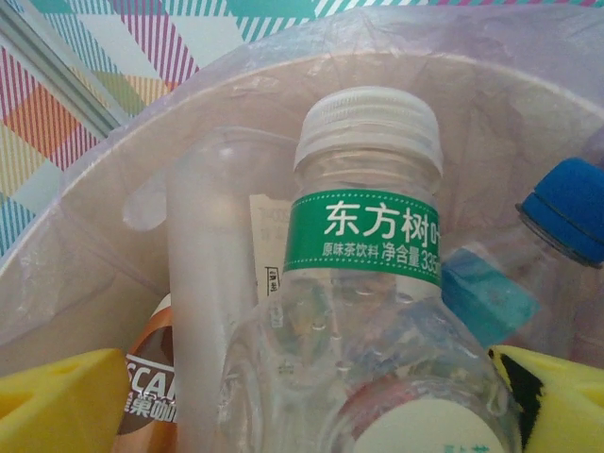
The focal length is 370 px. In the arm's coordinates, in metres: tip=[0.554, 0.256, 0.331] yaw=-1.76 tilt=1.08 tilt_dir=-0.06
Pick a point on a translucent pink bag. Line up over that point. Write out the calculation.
Translucent pink bag: at (122, 171)
Spot straight below the gripper: (303, 367)
Offset right in the image ≈ -0.099 m
Offset up in the image ≈ 0.107 m
Image right, in the arm's axes = (cos(yaw), sin(yaw)) = (cos(-1.76), sin(-1.76)) = (-0.188, -0.982)
Image up, in the arm's axes = (-sin(yaw), cos(yaw)) = (0.982, -0.188)
Move = offset right × image right + offset up × image up = -0.099 × (-0.188, -0.982) + 0.107 × (0.982, -0.188) = (0.124, 0.077) m
Goal = tip + move = (0.554, 0.256) + (0.124, 0.077) = (0.678, 0.333) m
Distance to move = √(0.124² + 0.077²) = 0.146 m
Lined up already (within 0.02 m)? 0.146 ≥ 0.02, so no
